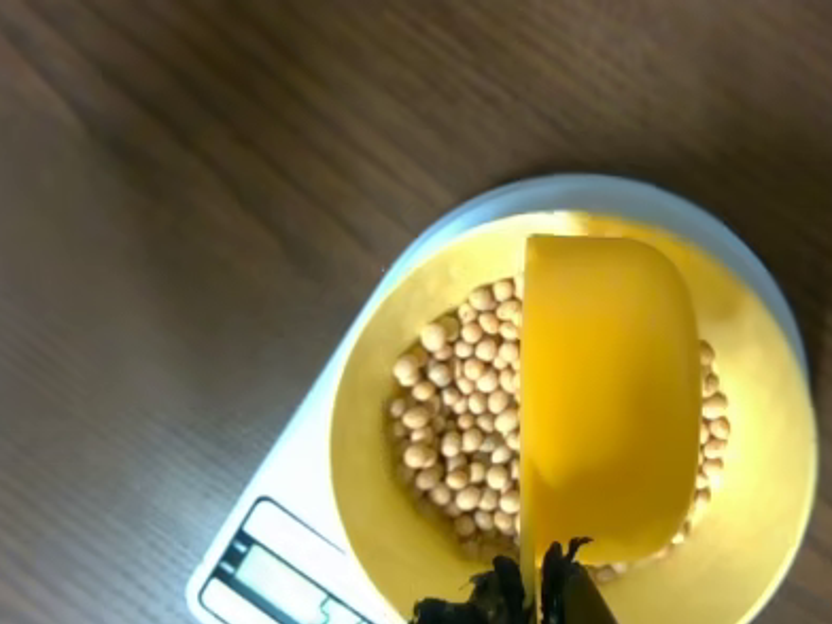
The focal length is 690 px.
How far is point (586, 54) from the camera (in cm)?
23.6
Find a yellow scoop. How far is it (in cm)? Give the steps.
Position in the image: (610, 393)
Edges: (605, 561), (615, 239)
Size in the image = sqrt((615 - 605)**2 + (561 - 239)**2) = 322 px
Physical size ~ 5.6 cm
Distance from the camera = focal length * physical size / size in the image = 690 * 5.6 / 322 = 12.0 cm
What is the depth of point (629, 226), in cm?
16.3
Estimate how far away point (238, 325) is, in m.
0.256
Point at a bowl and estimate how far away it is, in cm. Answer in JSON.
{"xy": [777, 535], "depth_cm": 16.9}
